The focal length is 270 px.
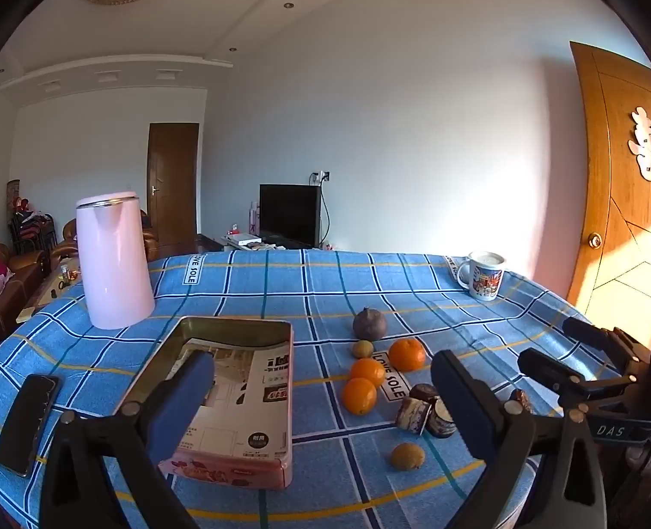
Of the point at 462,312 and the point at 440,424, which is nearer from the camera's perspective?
the point at 440,424

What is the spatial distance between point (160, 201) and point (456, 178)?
13.680 ft

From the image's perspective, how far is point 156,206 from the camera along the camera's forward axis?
140.17 inches

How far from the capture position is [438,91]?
1.137 meters

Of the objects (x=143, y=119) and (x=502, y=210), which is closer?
(x=502, y=210)

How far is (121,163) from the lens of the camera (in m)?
2.887

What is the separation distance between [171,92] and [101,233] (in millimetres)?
4500

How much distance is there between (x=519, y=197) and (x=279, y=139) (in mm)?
2017

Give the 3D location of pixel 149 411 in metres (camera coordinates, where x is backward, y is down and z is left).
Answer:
(-0.058, 0.045, 0.055)

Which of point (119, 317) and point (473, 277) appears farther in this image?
point (473, 277)

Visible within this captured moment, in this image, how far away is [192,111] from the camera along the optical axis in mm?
3464

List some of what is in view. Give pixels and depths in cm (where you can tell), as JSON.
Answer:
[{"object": "dark purple fruit", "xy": [370, 324], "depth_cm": 35.1}, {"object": "open pink tin", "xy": [239, 396], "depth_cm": 24.1}, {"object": "black phone", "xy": [26, 426]}, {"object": "printed mug", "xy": [484, 276], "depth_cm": 51.4}, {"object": "wooden door", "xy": [621, 190]}, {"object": "pink kettle", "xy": [114, 263], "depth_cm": 30.9}]

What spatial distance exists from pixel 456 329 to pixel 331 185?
1.620 meters

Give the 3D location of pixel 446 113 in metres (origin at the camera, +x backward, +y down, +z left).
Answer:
(-1.142, -0.825, -0.651)

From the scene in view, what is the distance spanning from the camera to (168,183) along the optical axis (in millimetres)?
3619

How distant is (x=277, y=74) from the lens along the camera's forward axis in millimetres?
2104

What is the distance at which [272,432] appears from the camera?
0.655 feet

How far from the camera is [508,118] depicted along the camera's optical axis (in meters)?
0.901
